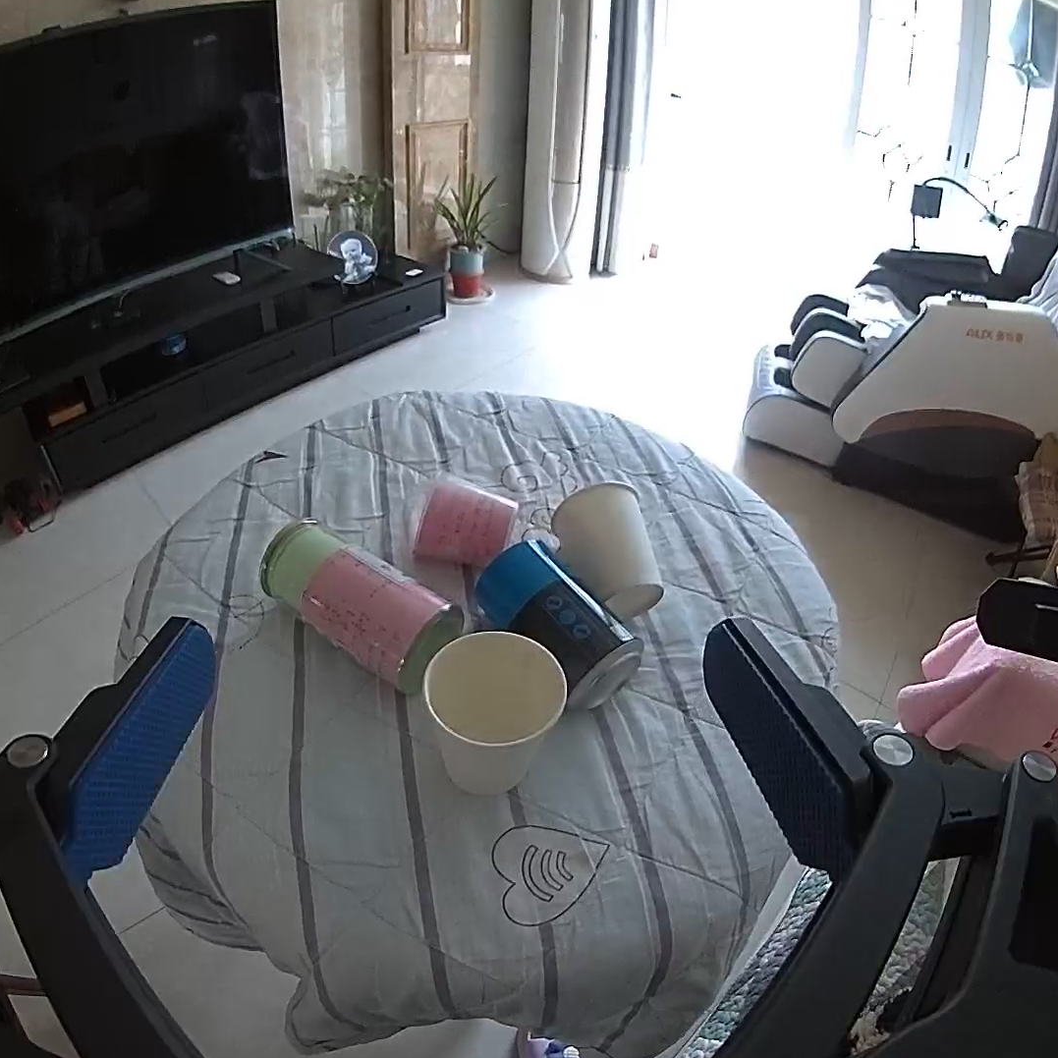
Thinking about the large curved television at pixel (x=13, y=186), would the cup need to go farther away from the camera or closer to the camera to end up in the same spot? farther
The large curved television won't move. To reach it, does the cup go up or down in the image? up
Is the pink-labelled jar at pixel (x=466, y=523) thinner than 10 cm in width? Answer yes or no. yes
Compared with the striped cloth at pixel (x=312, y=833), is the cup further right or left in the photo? right
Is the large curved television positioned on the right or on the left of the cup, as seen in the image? left
